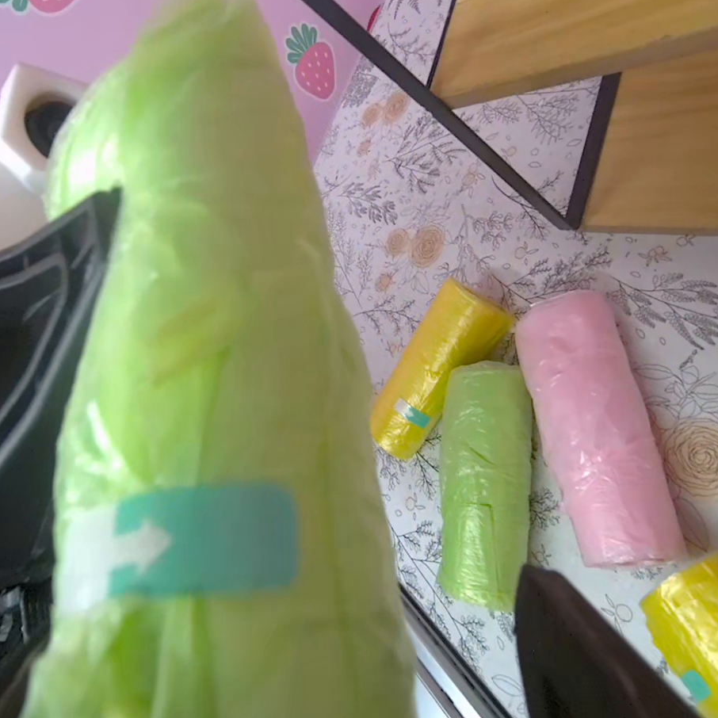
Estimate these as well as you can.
**Question:** Would the green roll at [489, 410] make it through a 0.09 m-wide passage? (yes/no)
**Answer:** yes

**Question:** If I'm looking through this camera, how far away is the pink roll at [590, 407]? Use m. Reply in plain English.
**Answer:** The depth is 0.292 m.

